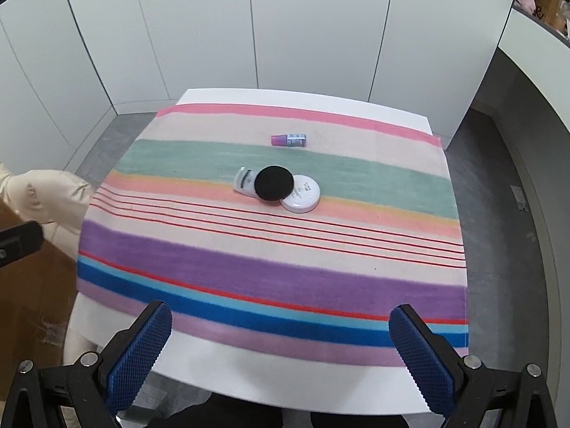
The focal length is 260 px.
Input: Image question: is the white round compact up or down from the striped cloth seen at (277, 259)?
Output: up
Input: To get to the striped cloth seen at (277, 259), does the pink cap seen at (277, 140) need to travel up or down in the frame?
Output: down
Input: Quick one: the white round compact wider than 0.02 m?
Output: yes
